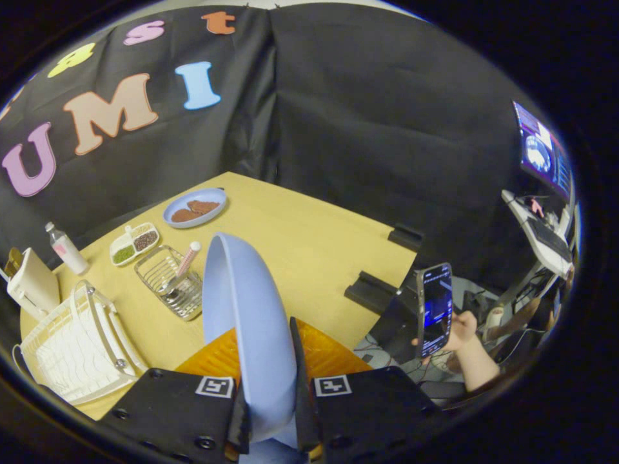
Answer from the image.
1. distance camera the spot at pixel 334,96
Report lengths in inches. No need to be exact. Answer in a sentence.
Relative to the camera, the spot at pixel 334,96 sits at a depth of 29 inches.
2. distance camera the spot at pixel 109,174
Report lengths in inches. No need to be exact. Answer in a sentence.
Relative to the camera, the spot at pixel 109,174 sits at a depth of 21 inches.
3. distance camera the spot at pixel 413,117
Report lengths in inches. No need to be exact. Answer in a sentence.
Relative to the camera, the spot at pixel 413,117 sits at a depth of 24 inches.
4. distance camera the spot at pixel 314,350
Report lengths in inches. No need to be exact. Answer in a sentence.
Relative to the camera, the spot at pixel 314,350 sits at a depth of 4 inches.
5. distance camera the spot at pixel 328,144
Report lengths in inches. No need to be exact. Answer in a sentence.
Relative to the camera, the spot at pixel 328,144 sits at a depth of 36 inches.
